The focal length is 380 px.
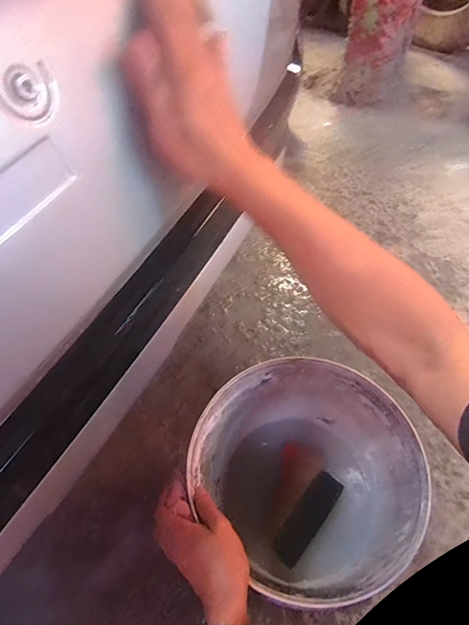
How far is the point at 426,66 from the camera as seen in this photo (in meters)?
1.44

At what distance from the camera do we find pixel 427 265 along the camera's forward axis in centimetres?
101.7

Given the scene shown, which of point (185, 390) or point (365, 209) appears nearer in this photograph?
point (185, 390)

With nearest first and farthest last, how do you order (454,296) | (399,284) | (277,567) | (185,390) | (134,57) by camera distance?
(134,57)
(399,284)
(277,567)
(185,390)
(454,296)

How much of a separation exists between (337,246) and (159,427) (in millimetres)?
625

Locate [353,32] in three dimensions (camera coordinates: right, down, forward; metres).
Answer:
(0.396, -0.934, 1.272)

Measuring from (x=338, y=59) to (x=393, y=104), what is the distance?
276mm

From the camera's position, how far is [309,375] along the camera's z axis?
586 millimetres

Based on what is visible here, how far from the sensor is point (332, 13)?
1683 millimetres

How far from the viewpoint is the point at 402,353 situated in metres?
0.33

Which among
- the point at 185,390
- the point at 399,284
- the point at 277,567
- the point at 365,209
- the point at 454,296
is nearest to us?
the point at 399,284

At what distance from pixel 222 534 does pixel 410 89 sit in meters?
1.58

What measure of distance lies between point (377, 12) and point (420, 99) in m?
0.35

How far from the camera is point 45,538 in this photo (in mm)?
725

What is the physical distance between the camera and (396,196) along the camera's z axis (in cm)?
117.0

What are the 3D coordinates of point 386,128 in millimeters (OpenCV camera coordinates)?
(555, -674, 1397)

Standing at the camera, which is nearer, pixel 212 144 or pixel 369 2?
pixel 212 144

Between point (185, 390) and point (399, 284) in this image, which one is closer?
point (399, 284)

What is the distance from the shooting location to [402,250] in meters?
1.06

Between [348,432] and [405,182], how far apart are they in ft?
2.92

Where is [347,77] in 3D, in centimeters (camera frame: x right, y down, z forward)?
(41.2, -85.4, 138.6)

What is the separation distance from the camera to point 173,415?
0.83 meters

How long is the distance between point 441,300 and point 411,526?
0.30 metres
